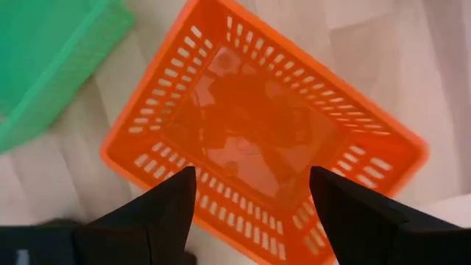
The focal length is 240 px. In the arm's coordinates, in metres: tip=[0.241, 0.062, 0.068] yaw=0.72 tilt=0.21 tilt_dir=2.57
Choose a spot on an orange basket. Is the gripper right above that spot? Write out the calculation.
Orange basket: pixel (266, 132)
Where the gripper would land: (253, 142)
Offset right in the picture ~ 0.010 m
Offset up in the picture ~ 0.007 m
Picture right, in the arm's axes = (cos(yaw), sin(yaw)) = (cos(0.72), sin(0.72)) = (0.752, 0.659)
Picture up, in the arm's axes = (-sin(yaw), cos(yaw)) = (-0.659, 0.752)
Move = offset right * picture right + offset up * picture up = 0.010 * (0.752, 0.659) + 0.007 * (-0.659, 0.752) = (0.003, 0.012) m
Goal = tip + move = (0.241, 0.062) + (0.003, 0.012) = (0.244, 0.074) m
Distance to move = sqrt(0.003**2 + 0.012**2) = 0.012 m
Lined up (within 0.02 m)? 0.012 < 0.02, so yes
